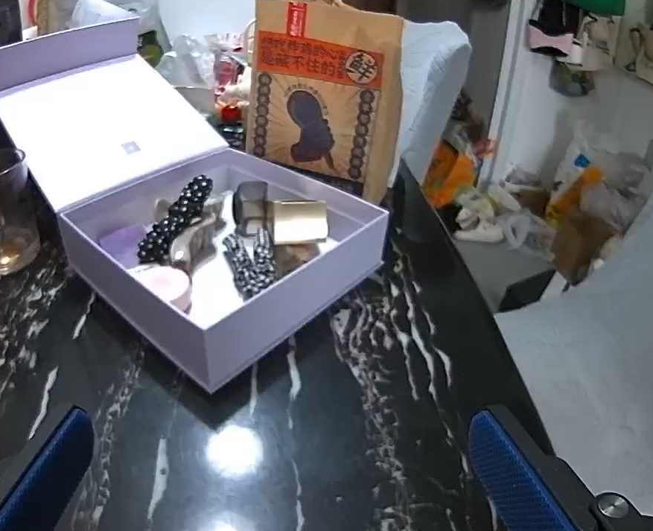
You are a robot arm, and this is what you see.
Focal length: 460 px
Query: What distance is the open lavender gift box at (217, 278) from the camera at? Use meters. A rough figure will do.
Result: 0.40 meters.
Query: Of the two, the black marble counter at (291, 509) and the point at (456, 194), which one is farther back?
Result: The point at (456, 194).
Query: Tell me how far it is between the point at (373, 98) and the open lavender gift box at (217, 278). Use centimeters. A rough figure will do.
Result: 23 centimeters.
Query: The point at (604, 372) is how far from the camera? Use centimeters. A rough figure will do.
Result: 68 centimeters.
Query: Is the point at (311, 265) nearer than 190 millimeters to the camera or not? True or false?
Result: False.
